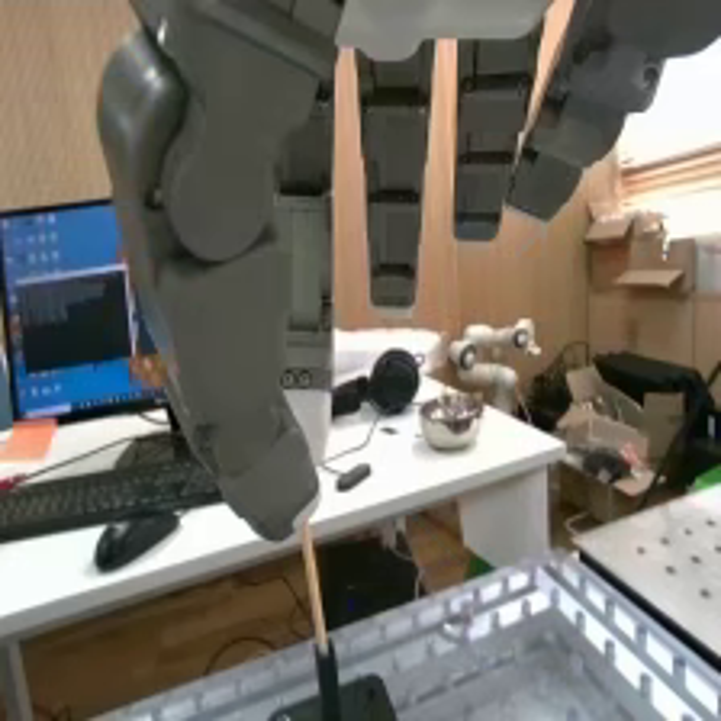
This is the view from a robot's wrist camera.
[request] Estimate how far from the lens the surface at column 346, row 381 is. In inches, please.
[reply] 41 in.
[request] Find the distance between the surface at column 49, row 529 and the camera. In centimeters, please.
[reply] 66 cm.
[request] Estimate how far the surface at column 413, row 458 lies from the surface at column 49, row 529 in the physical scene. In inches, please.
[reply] 22 in.
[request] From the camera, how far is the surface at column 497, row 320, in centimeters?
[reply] 294 cm.
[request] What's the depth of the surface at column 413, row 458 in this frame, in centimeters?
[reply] 73 cm.
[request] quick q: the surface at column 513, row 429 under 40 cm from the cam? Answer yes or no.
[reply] No.
